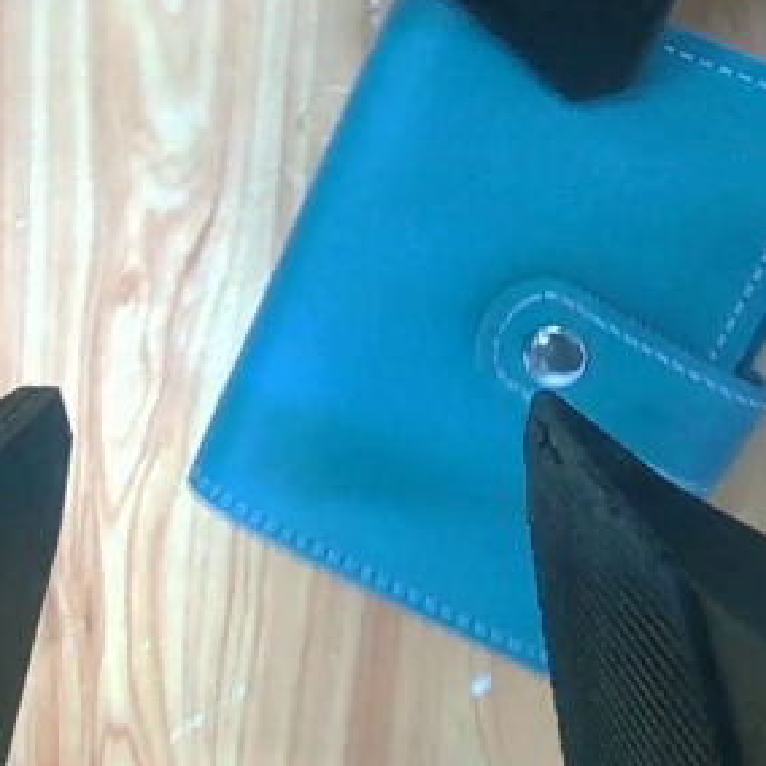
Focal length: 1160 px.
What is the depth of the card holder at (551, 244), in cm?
18.1
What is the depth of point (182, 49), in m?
0.209
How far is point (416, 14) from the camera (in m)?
0.179
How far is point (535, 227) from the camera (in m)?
0.179
